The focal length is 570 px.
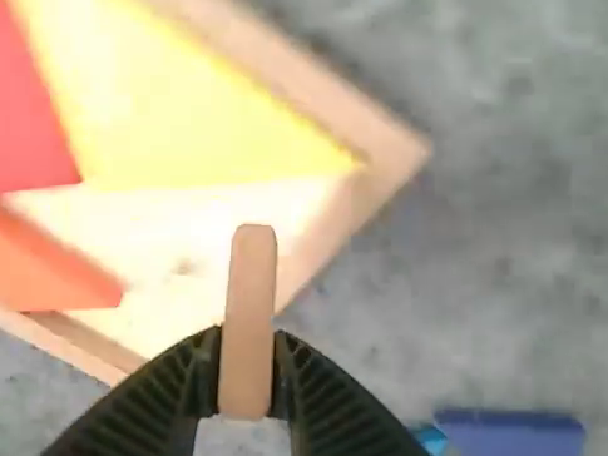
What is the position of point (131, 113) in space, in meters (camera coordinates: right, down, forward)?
(-0.041, -0.027, 0.134)

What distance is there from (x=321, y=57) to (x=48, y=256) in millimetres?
94

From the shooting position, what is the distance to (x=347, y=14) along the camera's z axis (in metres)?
0.132

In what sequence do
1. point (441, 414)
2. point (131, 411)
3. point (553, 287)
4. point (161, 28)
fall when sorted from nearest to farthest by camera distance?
point (131, 411)
point (161, 28)
point (553, 287)
point (441, 414)

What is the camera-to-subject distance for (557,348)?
0.180 m

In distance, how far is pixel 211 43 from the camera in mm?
125

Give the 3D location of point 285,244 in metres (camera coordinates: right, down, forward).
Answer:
(-0.005, 0.005, 0.158)

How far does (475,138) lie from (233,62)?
0.063 m

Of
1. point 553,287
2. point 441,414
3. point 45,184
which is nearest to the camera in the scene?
point 45,184

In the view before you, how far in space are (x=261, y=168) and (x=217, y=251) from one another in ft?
0.105

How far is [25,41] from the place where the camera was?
0.126m

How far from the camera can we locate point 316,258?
0.508 feet

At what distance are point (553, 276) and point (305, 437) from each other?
4.09 inches

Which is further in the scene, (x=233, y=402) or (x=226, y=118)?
(x=226, y=118)

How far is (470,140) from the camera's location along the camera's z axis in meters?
0.147

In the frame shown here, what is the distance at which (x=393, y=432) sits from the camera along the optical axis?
95mm

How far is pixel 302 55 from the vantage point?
127 mm

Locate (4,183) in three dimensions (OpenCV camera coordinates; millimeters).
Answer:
(-78, -12, 144)

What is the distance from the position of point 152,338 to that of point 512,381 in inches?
4.58

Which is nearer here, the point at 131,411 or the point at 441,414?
the point at 131,411

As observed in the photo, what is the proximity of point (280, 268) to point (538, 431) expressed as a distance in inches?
4.07

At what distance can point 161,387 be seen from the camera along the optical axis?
10.2 cm
